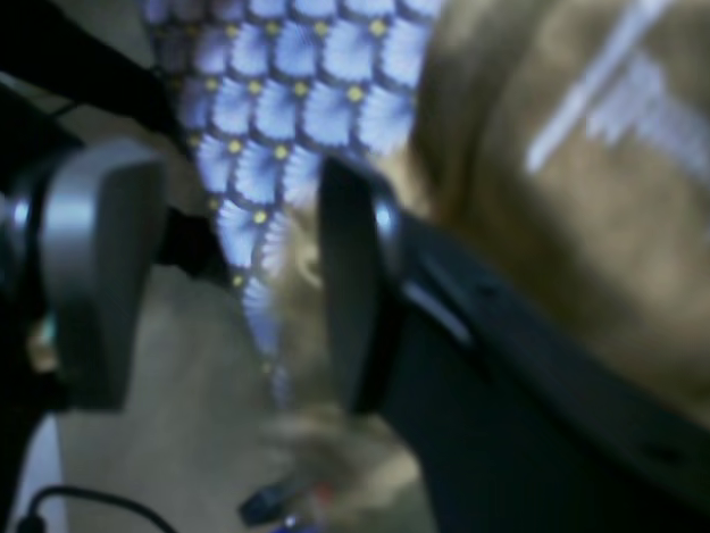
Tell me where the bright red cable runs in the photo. The cable at the lower left is black, not bright red.
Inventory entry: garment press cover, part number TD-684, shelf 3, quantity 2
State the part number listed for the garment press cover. TD-684
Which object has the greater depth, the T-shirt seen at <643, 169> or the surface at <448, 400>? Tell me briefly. The T-shirt seen at <643, 169> is the more distant one.
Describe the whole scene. A blurry close-up shows dark gripper jaws in front of crumpled brown fabric with white markings. The fabric lies over a surface with a repeating pale blue fan pattern and yellow dots. A grey floor is visible below, with a thin cable at the lower left.
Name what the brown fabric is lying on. A patterned, pointed surface
